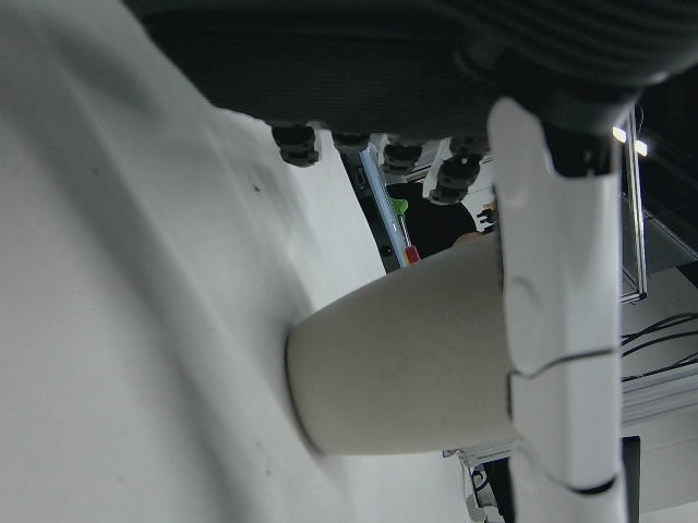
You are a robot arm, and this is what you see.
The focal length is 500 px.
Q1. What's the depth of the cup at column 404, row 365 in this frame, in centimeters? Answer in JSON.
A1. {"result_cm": 16.6}

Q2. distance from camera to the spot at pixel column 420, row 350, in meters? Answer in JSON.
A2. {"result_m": 0.164}

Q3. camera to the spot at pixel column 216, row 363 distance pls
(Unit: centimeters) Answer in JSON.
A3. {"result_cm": 14.0}

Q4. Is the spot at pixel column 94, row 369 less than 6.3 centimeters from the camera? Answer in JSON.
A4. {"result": false}

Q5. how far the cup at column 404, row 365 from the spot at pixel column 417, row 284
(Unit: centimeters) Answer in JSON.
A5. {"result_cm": 2.8}

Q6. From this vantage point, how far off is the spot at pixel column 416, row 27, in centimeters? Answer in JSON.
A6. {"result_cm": 7.7}

